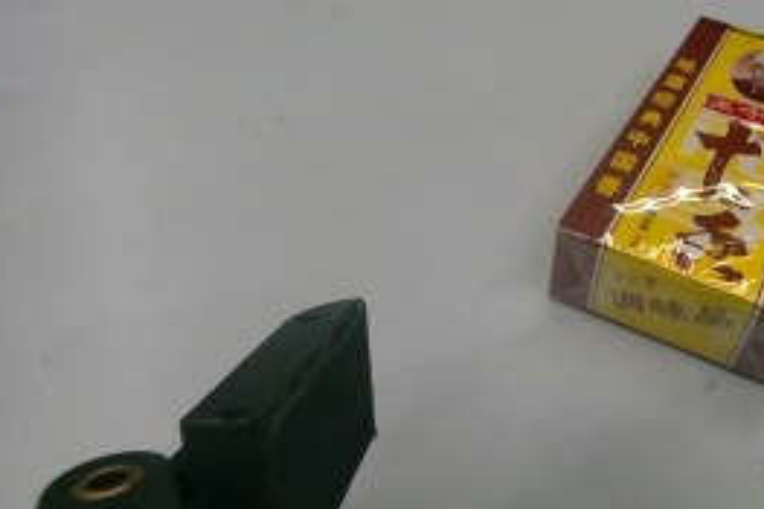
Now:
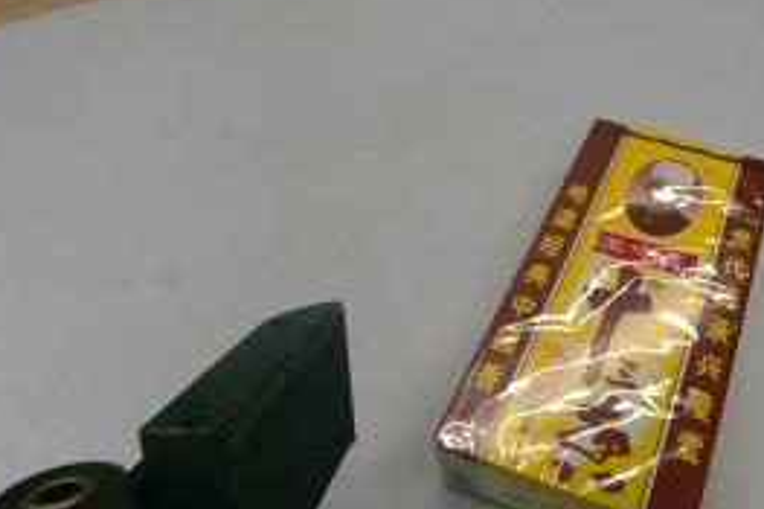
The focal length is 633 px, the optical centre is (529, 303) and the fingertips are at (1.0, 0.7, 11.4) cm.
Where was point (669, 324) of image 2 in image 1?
out of view
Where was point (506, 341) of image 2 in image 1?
[624, 161]
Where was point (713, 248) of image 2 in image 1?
out of view
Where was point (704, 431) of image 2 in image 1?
out of view
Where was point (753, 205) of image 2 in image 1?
out of view
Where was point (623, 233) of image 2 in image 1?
[731, 97]
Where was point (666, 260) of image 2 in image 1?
out of view
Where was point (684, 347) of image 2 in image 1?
out of view
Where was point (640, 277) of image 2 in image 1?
[749, 130]
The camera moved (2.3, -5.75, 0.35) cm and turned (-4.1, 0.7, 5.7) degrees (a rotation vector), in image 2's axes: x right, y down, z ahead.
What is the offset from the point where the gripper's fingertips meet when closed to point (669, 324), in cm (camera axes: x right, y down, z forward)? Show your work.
In image 1: out of view, so can't triangulate
Depth ≈ 15.5 cm
Right of the camera = (x - centre x) × depth / focal length = (669 - 529) × 15.5 / 633 = 3.4 cm
Down from the camera = (y - centre y) × depth / focal length = (324 - 303) × 15.5 / 633 = 0.5 cm
Offset = (right, down, depth) - fingertips = (3.4, 0.5, 15.5) - (1.0, 0.7, 11.4) = (2.4, -0.2, 4.1) cm
Is that point where the fingertips would close? no
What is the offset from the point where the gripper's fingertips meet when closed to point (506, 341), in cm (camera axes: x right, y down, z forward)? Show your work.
In image 1: (624, 161)
Lens distortion: small
Without the rotation = (624, 161) rotated by (4.1, -0.7, -5.7) degrees = (601, 104)
Shift in y = 104 - 341 = -237 px
Pixels from centre = 104 - 303 = -199 px
Depth = (focal length × move down - pixels from centre × move ahead) / shift = (633 × (-5.75) - (-199) × 0.35) / (-237) = (-3639.75 - (-69.65)) / (-237) = -3570.1 / (-237) = 15.1 cm
Right of the camera = (x - centre x) × depth / focal length = (506 - 529) × 15.1 / 633 = -0.5 cm
Down from the camera = (y - centre y) × depth / focal length = (341 - 303) × 15.1 / 633 = 0.9 cm
Offset = (right, down, depth) - fingertips = (-0.5, 0.9, 15.1) - (1.0, 0.7, 11.4) = (-1.5, 0.2, 3.7) cm
Is that point where the fingertips would close? no
